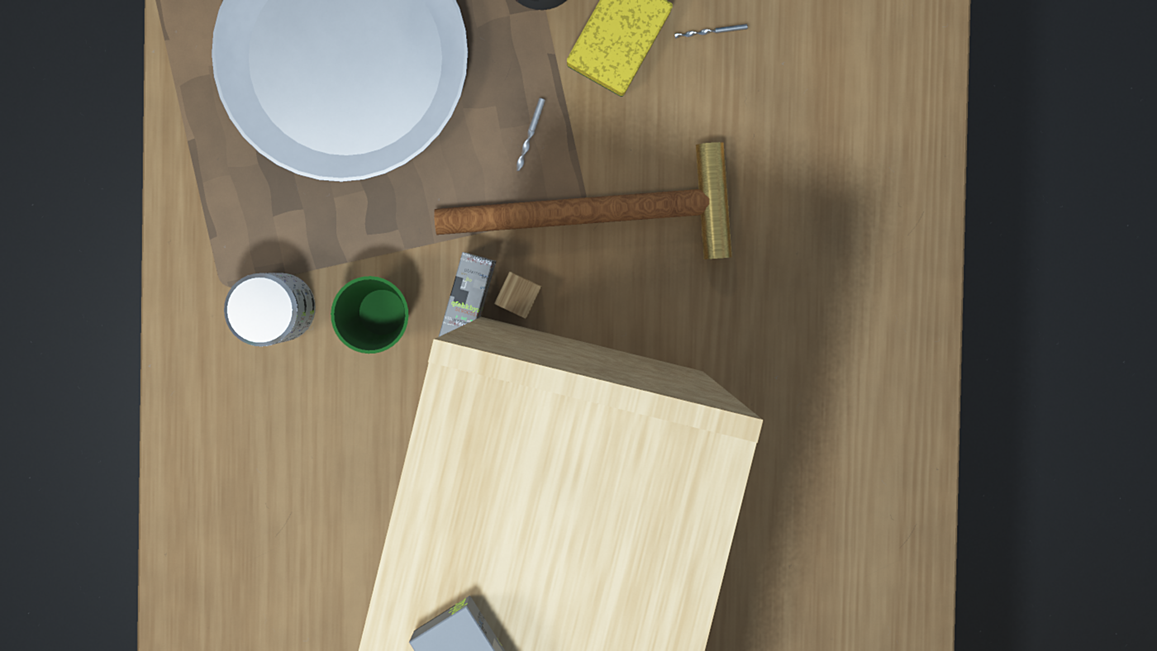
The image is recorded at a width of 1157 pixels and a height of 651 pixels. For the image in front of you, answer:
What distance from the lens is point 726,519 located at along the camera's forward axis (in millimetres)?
1177

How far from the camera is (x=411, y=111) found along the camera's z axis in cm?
173.2

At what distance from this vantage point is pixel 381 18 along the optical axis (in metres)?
1.729

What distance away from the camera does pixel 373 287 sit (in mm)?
1704

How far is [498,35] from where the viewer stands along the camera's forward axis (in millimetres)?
1734

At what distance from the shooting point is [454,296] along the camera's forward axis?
166.8 cm

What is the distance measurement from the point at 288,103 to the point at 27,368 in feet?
2.794

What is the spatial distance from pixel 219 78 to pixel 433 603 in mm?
703

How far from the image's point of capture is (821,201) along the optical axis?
1.739 meters

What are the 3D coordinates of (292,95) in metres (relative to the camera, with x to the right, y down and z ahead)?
(-0.275, -0.221, 1.731)

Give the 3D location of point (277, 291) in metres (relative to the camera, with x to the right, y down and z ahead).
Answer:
(-0.271, -0.031, 1.619)

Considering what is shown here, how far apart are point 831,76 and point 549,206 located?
0.300 metres

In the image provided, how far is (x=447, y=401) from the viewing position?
1175mm

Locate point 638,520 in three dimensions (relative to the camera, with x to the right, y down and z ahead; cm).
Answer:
(3.9, 12.8, 117.7)

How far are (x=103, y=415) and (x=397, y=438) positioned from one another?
798mm

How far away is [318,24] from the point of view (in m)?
1.729

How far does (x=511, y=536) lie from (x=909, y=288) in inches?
27.30

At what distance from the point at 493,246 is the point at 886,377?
40.1 cm
